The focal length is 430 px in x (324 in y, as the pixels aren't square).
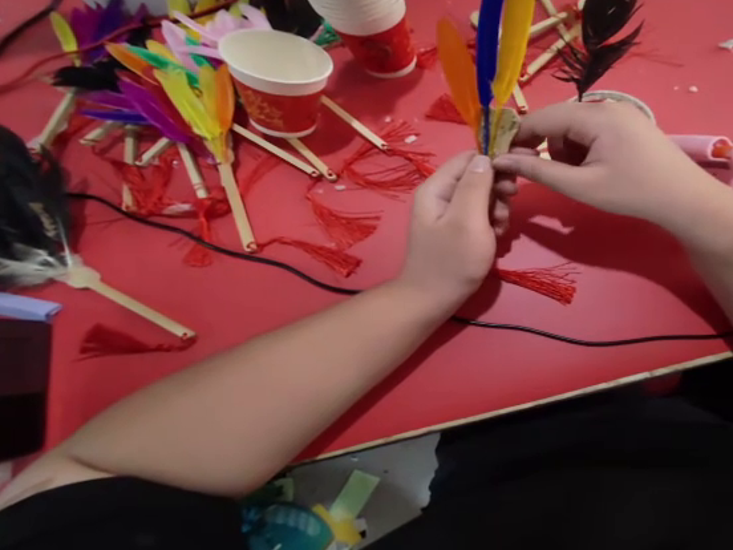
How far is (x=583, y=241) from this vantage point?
0.320 m

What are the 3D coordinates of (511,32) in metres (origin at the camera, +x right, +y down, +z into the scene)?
(0.074, -0.171, 0.215)

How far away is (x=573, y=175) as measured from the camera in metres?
0.234

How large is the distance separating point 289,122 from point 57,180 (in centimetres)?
21.2

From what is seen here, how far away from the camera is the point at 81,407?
0.439m

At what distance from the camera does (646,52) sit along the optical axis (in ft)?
1.114

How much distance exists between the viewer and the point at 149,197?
46.7 centimetres

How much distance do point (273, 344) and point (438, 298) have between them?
0.343 ft

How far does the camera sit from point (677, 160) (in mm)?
214

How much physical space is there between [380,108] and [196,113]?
156mm

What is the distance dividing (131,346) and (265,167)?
8.89 inches

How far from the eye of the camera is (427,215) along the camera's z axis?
0.902ft

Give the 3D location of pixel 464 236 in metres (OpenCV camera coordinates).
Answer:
(0.058, -0.031, 0.256)

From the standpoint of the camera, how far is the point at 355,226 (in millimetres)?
392

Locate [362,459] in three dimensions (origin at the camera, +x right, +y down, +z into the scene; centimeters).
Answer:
(-0.1, 54.5, 103.2)

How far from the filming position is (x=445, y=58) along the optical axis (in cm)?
23.7

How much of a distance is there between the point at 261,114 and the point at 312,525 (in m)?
1.052

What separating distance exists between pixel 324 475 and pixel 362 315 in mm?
959
